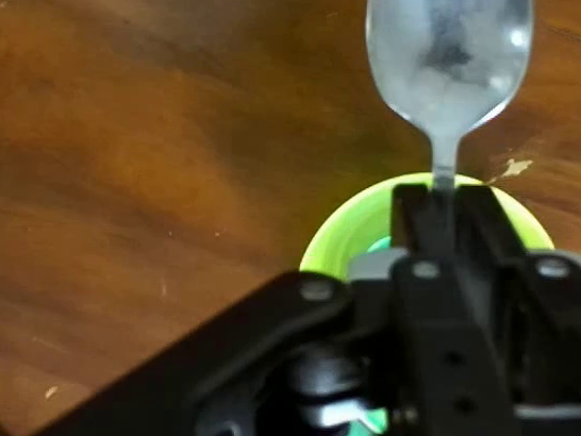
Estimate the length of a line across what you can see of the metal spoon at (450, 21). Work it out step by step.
Physical span: about 3.8 cm
Opposite edges: (365, 21), (532, 21)
Apparent span = 532 - 365 = 167 px
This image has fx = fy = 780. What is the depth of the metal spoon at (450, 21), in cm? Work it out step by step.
Distance = focal length * physical span / apparent span = 780 * 3.8 / 167 = 17.7 cm
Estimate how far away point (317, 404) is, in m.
0.122
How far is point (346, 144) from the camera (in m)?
0.378
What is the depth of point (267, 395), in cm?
10.8
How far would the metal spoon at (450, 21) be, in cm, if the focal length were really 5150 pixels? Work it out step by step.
Distance = focal length * physical span / apparent span = 5150 * 3.8 / 167 = 117.2 cm
